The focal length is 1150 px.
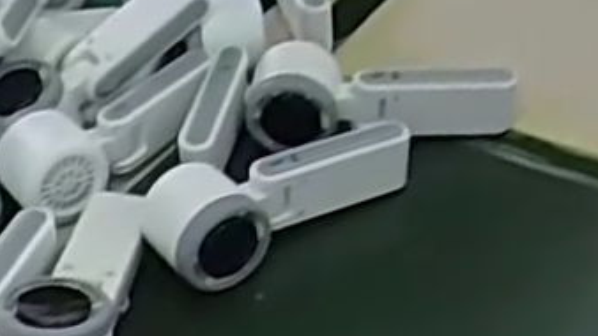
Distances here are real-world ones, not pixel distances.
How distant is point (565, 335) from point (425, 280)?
8.6cm

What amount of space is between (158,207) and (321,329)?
117 mm

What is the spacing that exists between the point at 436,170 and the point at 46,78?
250mm

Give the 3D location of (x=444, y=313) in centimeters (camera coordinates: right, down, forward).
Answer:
(7.8, 7.8, 62.0)

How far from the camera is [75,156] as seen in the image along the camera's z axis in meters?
0.676

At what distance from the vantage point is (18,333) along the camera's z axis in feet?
1.831

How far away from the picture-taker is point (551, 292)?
625 millimetres

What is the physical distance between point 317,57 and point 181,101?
94mm

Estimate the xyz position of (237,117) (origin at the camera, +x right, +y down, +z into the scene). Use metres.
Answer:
(-0.038, -0.032, 0.726)

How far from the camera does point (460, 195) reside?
2.285ft

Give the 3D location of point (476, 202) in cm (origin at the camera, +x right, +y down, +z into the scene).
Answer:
(10.5, 2.1, 69.1)

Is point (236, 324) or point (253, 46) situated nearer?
point (236, 324)

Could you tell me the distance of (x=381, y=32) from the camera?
84.6 cm

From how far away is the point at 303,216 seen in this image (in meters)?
0.679

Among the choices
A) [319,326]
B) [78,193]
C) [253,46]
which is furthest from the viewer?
[253,46]

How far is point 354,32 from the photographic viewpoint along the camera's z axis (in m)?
0.856

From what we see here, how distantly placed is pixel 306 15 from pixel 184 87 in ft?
0.369

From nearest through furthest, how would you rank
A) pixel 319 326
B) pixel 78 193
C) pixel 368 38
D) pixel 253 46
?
pixel 319 326 → pixel 78 193 → pixel 253 46 → pixel 368 38

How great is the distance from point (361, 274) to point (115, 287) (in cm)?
13.7

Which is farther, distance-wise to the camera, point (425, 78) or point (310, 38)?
point (310, 38)

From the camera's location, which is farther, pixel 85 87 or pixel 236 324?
pixel 85 87

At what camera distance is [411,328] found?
2.021 ft

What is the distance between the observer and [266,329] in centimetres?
62.3
